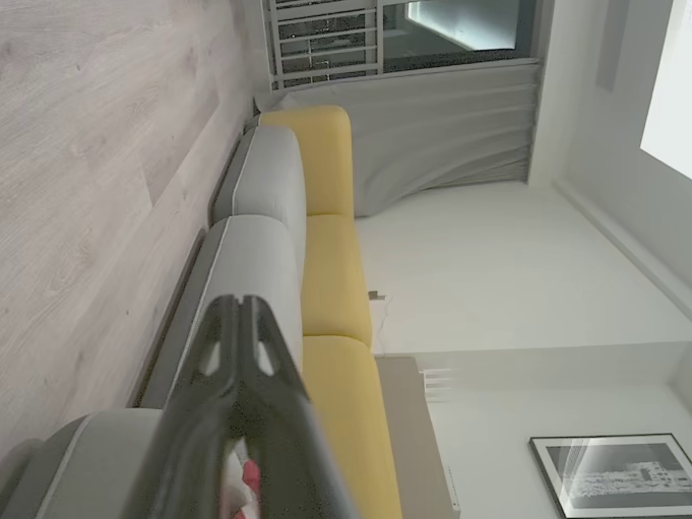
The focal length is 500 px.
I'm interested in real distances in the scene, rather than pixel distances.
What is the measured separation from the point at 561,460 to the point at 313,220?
1.842 m

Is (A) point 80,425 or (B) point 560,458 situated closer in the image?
(A) point 80,425

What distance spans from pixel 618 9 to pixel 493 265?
206.0 cm

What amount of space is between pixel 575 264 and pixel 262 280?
256.2 centimetres

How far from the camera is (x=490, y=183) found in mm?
4404

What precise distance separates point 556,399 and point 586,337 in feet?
1.209

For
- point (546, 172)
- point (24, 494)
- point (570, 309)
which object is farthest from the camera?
point (546, 172)

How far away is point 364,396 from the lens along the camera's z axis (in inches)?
77.55

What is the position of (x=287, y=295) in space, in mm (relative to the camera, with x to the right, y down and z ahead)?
(-197, 116, 1639)

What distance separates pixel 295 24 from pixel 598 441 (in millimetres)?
3345

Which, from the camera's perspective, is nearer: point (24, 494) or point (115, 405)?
point (24, 494)

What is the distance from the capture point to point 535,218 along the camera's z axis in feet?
13.132

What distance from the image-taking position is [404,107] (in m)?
3.927

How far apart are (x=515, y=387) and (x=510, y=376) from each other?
0.091 m

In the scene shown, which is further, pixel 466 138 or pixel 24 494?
pixel 466 138

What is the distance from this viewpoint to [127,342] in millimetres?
1147

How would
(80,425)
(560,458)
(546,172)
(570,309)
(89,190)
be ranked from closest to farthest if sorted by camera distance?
(80,425) → (89,190) → (560,458) → (570,309) → (546,172)

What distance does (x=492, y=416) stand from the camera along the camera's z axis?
2.775 m

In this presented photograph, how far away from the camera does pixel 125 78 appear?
122.1cm

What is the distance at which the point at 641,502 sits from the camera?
2388 millimetres

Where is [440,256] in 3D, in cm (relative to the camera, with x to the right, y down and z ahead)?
(61.5, -2.5, 352.6)

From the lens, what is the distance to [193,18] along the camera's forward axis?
1.982 m

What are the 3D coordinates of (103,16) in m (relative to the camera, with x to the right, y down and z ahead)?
(-0.579, -0.589, 1.096)
